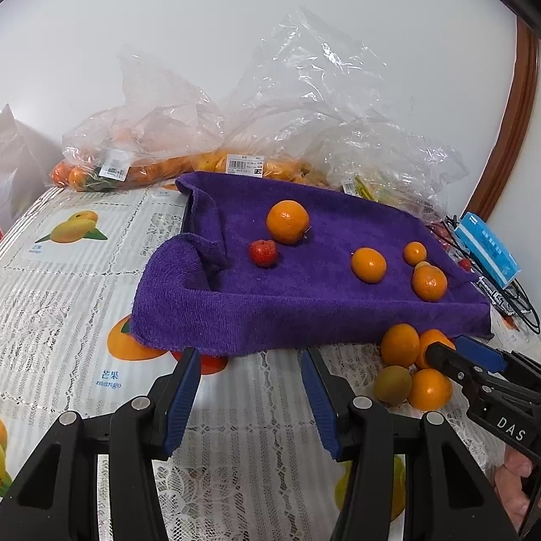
[INFO] the small red fruit at (263, 252) measured width: 23 millimeters
[INFO] range the orange at (432, 389) to the yellow-green fruit at (69, 232): 354 millimeters
